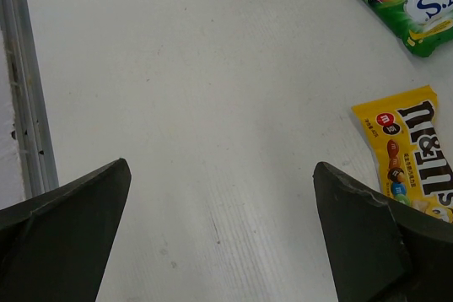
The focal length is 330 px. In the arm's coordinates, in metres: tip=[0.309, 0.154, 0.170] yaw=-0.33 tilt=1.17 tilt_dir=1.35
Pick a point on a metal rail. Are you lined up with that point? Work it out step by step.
Metal rail: pixel (15, 61)
Going straight down, the gripper lands at: (270, 196)
Offset right in the image ≈ -0.328 m
Offset up in the image ≈ 0.174 m
Image right, in the arm's axes = (cos(yaw), sin(yaw)) = (cos(-0.33), sin(-0.33)) = (0.946, -0.324)
Image up, in the arm's axes = (-sin(yaw), cos(yaw)) = (0.324, 0.946)
Move = offset right · image right + offset up · image up = -0.328 · (0.946, -0.324) + 0.174 · (0.324, 0.946) = (-0.254, 0.271) m
New position = tip + move = (0.309, 0.154) + (-0.254, 0.271) = (0.055, 0.425) m
Distance to move = √((-0.254)² + 0.271²) = 0.371 m
Lined up (within 0.02 m)? 0.371 ≥ 0.02, so no
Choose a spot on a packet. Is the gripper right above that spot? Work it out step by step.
Packet: pixel (417, 158)
Going straight down, the gripper lands at: (270, 196)
Offset right in the image ≈ 0.116 m
Offset up in the image ≈ 0.025 m
Image right, in the arm's axes = (cos(yaw), sin(yaw)) = (cos(-0.33), sin(-0.33)) = (0.946, -0.324)
Image up, in the arm's axes = (-sin(yaw), cos(yaw)) = (0.324, 0.946)
Move = offset right · image right + offset up · image up = 0.116 · (0.946, -0.324) + 0.025 · (0.324, 0.946) = (0.118, -0.014) m
New position = tip + move = (0.309, 0.154) + (0.118, -0.014) = (0.427, 0.140) m
Distance to move = √(0.118² + (-0.014)²) = 0.119 m
Lined up (within 0.02 m)? 0.119 ≥ 0.02, so no
